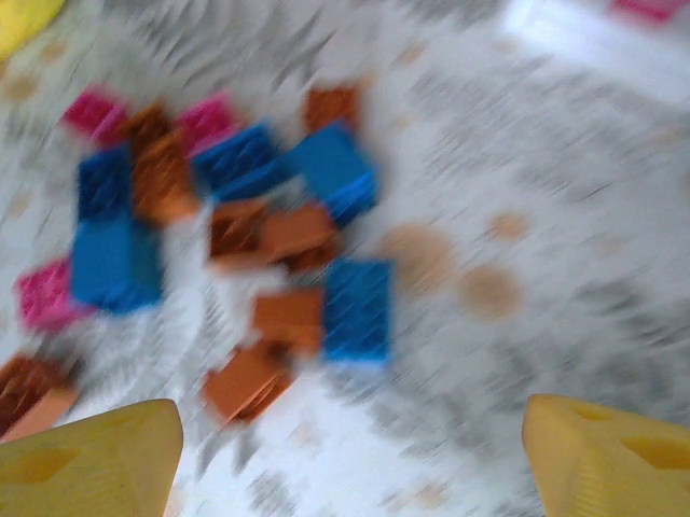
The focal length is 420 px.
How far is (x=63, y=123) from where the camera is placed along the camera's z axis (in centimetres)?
26.7

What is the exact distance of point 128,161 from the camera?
0.244 metres

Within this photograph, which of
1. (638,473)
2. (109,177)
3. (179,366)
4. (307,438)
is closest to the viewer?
(638,473)

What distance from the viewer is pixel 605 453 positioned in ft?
0.216

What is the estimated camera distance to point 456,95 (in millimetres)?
259

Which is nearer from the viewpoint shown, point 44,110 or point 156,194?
point 156,194

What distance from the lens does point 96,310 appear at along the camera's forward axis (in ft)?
0.718

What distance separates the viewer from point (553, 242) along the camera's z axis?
218 mm

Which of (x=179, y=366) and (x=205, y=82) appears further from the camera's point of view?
(x=205, y=82)

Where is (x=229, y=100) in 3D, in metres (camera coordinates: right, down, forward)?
(-0.080, -0.106, 0.281)

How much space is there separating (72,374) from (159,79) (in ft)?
0.669

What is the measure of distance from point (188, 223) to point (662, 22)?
0.953ft

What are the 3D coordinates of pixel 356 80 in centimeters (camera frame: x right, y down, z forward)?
(0.5, -11.6, 27.4)

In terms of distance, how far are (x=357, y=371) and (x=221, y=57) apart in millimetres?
237

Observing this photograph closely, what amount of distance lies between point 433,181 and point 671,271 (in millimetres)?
126

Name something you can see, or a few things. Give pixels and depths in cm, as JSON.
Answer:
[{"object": "blue brick", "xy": [356, 307], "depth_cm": 19.7}]

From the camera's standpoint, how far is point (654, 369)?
19.0cm

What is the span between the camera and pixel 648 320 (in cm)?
19.8
